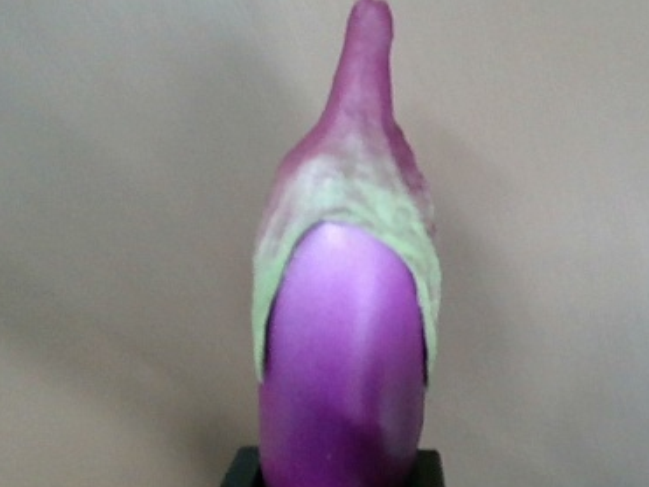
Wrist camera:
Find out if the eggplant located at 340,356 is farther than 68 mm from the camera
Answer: yep
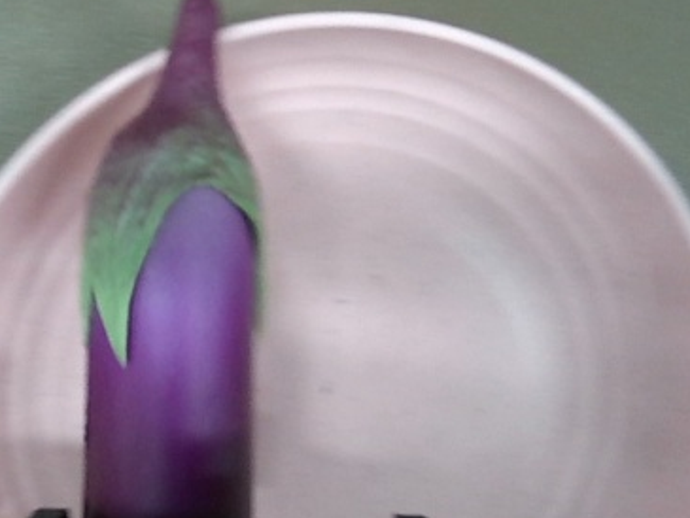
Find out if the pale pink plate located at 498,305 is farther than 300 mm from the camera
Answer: nope
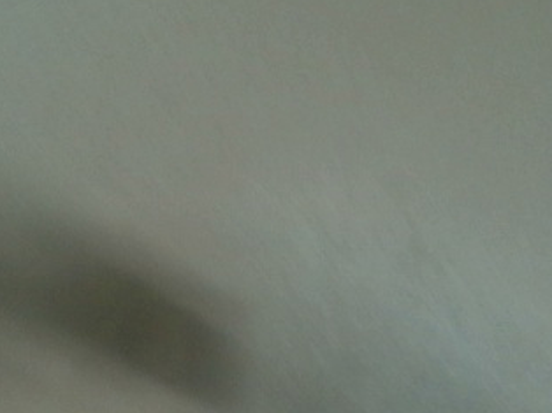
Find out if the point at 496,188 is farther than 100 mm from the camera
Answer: yep
